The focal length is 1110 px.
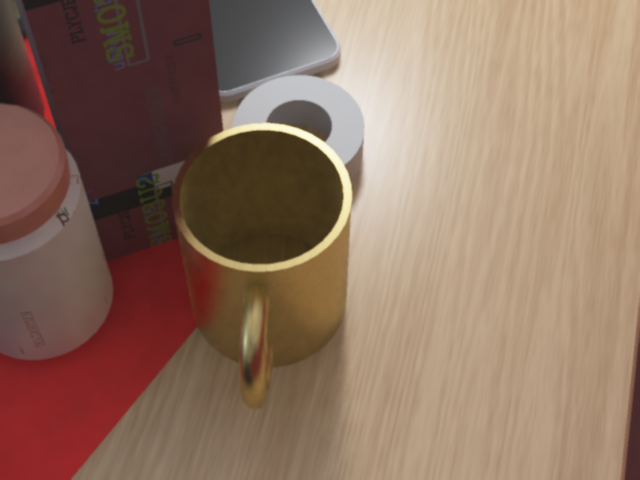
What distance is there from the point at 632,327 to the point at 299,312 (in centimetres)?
15.6

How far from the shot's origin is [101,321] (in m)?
0.489

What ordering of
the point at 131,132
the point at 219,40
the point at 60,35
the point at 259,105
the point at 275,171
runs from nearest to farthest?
the point at 60,35
the point at 131,132
the point at 275,171
the point at 259,105
the point at 219,40

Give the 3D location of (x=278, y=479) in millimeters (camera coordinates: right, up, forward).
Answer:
(-17, -99, 460)

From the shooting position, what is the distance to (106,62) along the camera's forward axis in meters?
0.409

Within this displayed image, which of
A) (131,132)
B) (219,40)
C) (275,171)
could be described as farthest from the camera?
(219,40)

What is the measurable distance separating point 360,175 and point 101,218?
0.428 feet

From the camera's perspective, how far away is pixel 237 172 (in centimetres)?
47.3

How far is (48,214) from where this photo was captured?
411 millimetres

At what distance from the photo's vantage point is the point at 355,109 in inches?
21.22

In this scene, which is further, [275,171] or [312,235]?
[312,235]

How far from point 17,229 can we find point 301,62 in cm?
21.3

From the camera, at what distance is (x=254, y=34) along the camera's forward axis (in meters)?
0.580

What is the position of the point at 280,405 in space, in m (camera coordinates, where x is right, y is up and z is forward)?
(-0.017, -0.071, 0.477)

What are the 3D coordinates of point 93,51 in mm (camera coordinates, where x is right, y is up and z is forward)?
(-82, 68, 401)

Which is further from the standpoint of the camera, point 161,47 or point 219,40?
point 219,40

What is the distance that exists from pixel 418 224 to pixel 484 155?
0.175 ft

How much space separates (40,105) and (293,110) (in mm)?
126

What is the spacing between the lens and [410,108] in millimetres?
564

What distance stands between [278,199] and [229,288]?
0.244ft

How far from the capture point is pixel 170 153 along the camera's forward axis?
1.532 feet

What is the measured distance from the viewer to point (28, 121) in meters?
0.421

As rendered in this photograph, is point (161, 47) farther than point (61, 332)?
No
